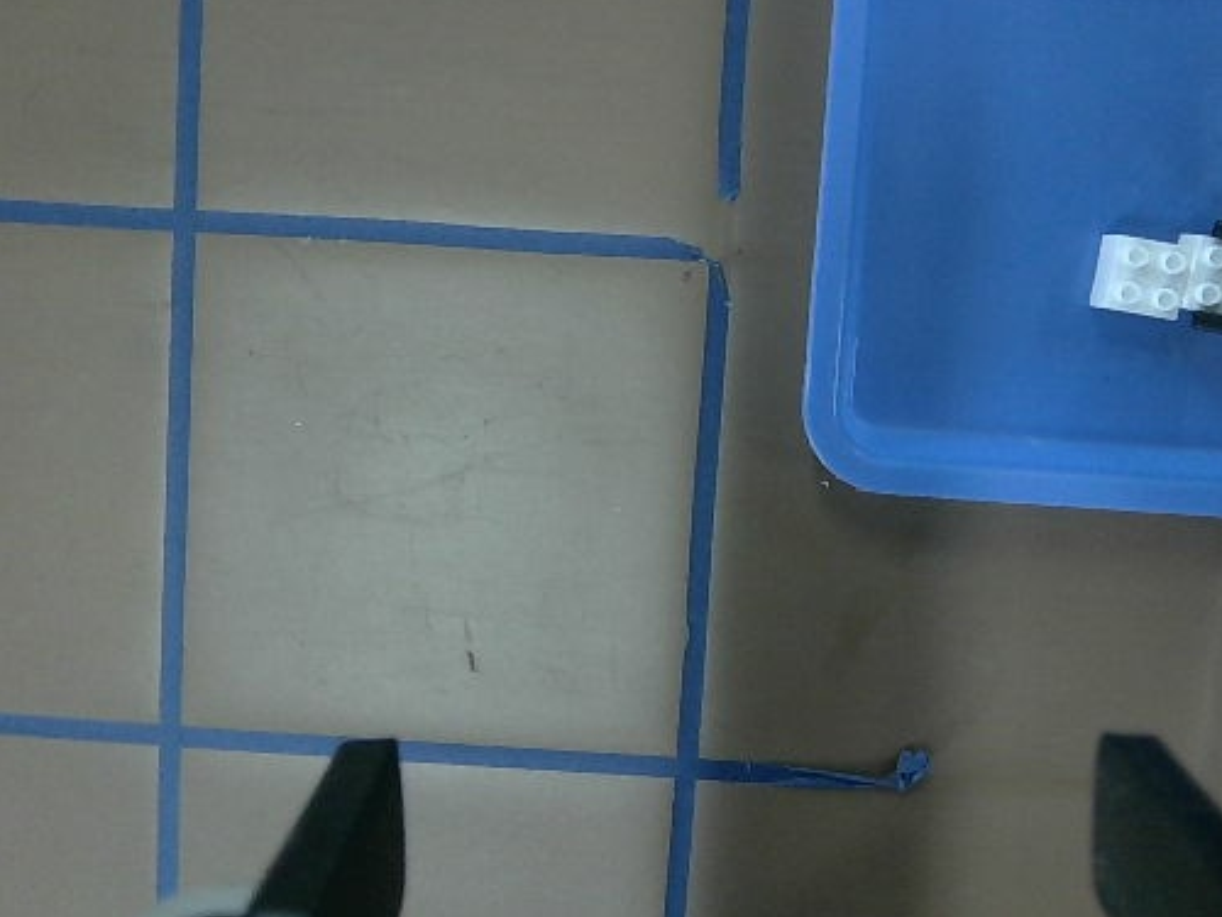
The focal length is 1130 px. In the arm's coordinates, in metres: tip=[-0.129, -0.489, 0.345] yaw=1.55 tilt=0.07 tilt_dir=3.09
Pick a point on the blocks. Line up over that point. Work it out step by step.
Blocks: at (1186, 270)
Where the gripper would land: (699, 437)
Offset right in the image ≈ 0.210 m
Offset up in the image ≈ 0.071 m
Image right, in the arm's axes = (cos(yaw), sin(yaw)) = (cos(1.55), sin(1.55)) = (0.021, 1.000)
Image up, in the arm's axes = (-sin(yaw), cos(yaw)) = (-1.000, 0.021)
Move = offset right × image right + offset up × image up = 0.210 × (0.021, 1.000) + 0.071 × (-1.000, 0.021) = (-0.067, 0.211) m
New position = tip + move = (-0.129, -0.489) + (-0.067, 0.211) = (-0.196, -0.278) m
Distance to move = √((-0.067)² + 0.211²) = 0.221 m
Lined up to begin with (within 0.02 m)? 0.221 ≥ 0.02, so no
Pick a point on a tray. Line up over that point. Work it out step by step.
Tray: at (1052, 45)
Where the gripper would land: (699, 437)
Offset right in the image ≈ 0.157 m
Offset up in the image ≈ 0.171 m
Image right, in the arm's axes = (cos(yaw), sin(yaw)) = (cos(1.55), sin(1.55)) = (0.021, 1.000)
Image up, in the arm's axes = (-sin(yaw), cos(yaw)) = (-1.000, 0.021)
Move = offset right × image right + offset up × image up = 0.157 × (0.021, 1.000) + 0.171 × (-1.000, 0.021) = (-0.168, 0.161) m
New position = tip + move = (-0.129, -0.489) + (-0.168, 0.161) = (-0.297, -0.328) m
Distance to move = √((-0.168)² + 0.161²) = 0.233 m
Lined up to begin with (within 0.02 m)? 0.233 ≥ 0.02, so no
